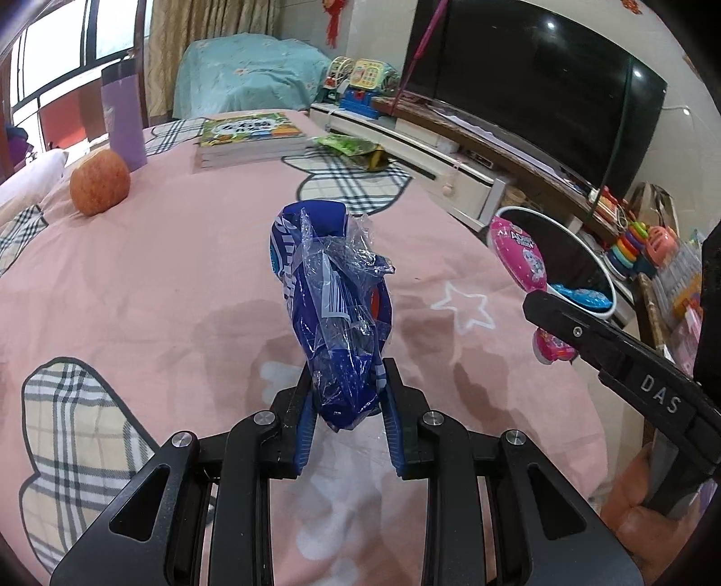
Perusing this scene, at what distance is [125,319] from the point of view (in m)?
0.16

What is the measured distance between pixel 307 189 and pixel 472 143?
971 mm

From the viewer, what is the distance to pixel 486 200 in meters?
1.00

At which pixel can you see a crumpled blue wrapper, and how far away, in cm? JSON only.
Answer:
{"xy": [331, 311], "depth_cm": 9.8}

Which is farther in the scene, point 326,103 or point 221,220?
point 326,103

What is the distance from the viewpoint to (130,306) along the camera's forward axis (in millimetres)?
171

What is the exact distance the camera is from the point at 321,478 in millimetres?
122

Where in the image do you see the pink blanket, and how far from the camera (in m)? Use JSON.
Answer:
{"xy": [158, 280], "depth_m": 0.192}

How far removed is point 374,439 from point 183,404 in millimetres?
114

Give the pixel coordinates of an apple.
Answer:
[100, 183]

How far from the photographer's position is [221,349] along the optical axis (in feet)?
0.54

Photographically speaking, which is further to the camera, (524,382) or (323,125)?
(323,125)

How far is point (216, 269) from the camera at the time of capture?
208 millimetres

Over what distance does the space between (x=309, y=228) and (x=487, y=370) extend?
0.524 feet

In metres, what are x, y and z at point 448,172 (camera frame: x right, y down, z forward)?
(0.433, -0.529, 1.052)

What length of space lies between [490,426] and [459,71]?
1.43 m

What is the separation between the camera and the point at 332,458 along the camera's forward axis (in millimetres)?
130

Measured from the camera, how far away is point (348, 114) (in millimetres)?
1278

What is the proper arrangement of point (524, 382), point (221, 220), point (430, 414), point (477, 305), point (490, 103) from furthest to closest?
point (490, 103), point (221, 220), point (477, 305), point (524, 382), point (430, 414)

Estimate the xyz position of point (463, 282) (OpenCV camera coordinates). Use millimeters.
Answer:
(106, -12, 238)
